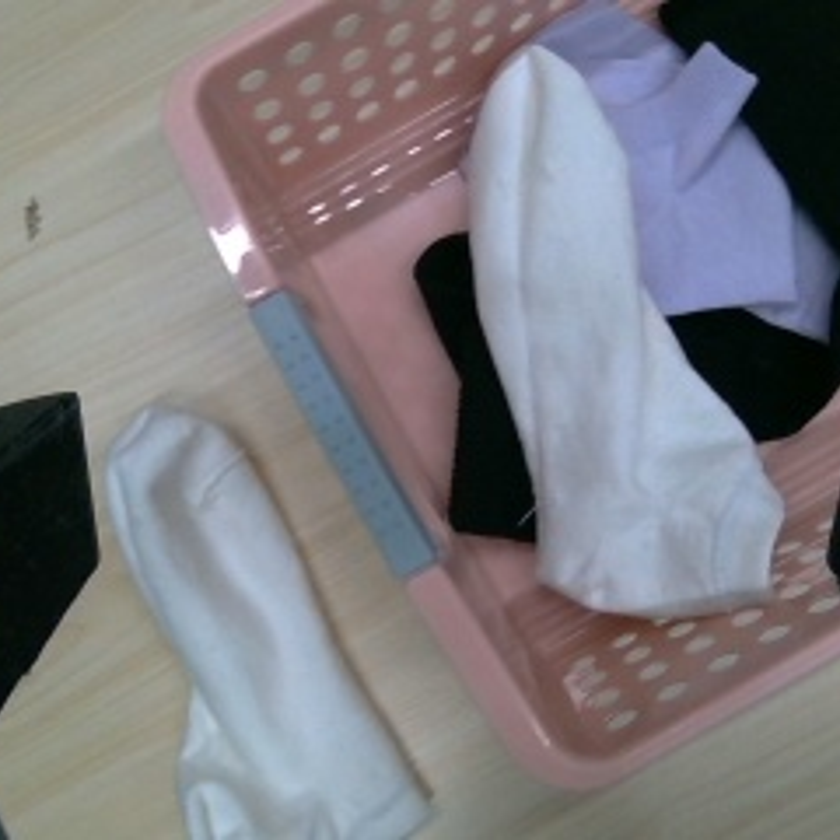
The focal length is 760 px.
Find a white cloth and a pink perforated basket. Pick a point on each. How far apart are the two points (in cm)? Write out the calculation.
White cloth: at (659, 498), depth ≈ 22.5 cm
Pink perforated basket: at (323, 106), depth ≈ 24.3 cm
Gap across the image ≈ 16.0 cm
Depth gap = 24.3 − 22.5 = 1.8 cm
Total distance = √(gap across the image² + depth gap²) = √(16.0² + 1.8²) = 16.1 cm
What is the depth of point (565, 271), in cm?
23.4
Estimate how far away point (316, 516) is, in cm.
27.4
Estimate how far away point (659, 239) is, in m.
0.259
